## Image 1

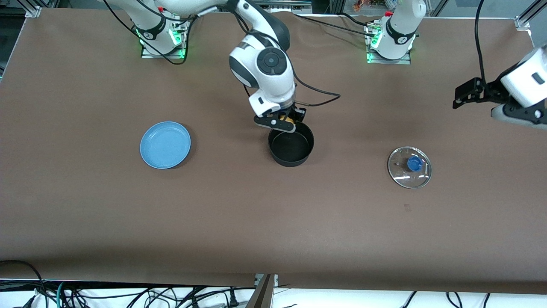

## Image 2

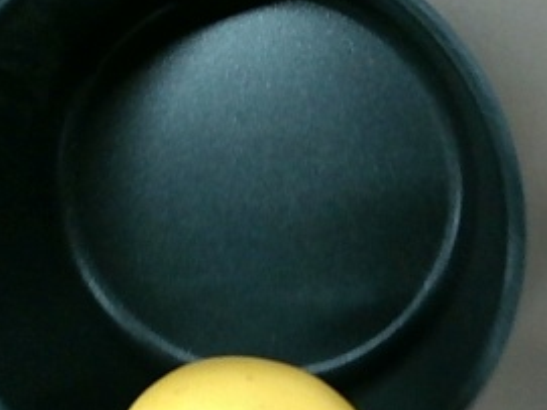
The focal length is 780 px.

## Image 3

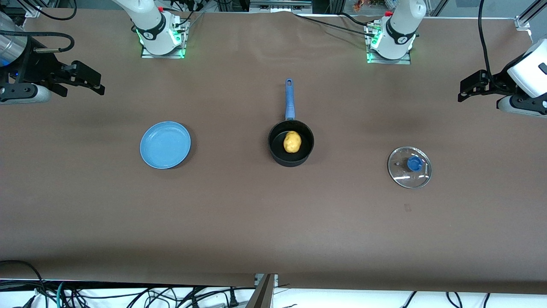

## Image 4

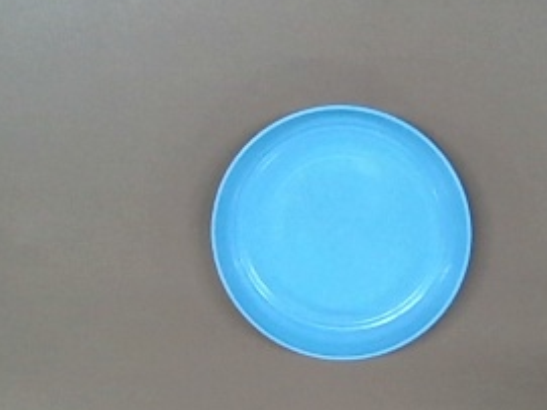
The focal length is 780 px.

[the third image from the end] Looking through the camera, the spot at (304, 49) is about 0.280 metres away.
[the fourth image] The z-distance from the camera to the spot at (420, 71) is 0.591 metres.
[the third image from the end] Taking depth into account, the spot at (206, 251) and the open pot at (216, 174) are 0.029 metres apart.
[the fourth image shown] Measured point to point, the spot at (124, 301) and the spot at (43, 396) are 0.117 metres apart.
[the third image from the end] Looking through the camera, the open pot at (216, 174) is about 0.290 metres away.
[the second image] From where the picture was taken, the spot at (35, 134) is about 0.274 metres away.
